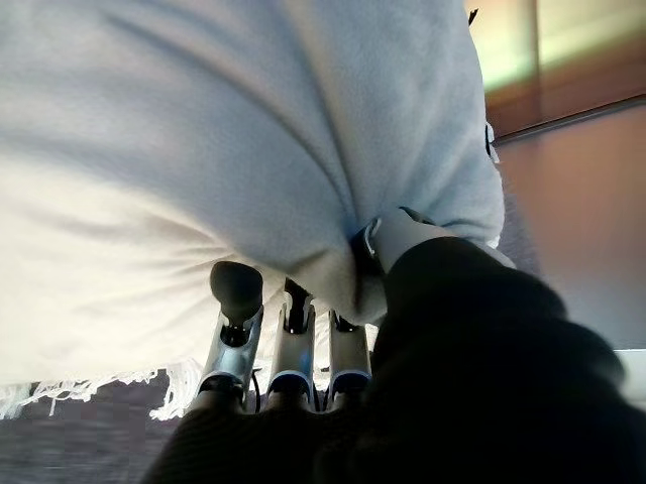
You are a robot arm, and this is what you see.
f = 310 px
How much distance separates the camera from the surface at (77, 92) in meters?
0.082 m

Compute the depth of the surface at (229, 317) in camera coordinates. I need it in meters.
0.099 m

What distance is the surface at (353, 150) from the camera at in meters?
0.093 m

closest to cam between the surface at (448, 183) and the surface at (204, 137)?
The surface at (204, 137)

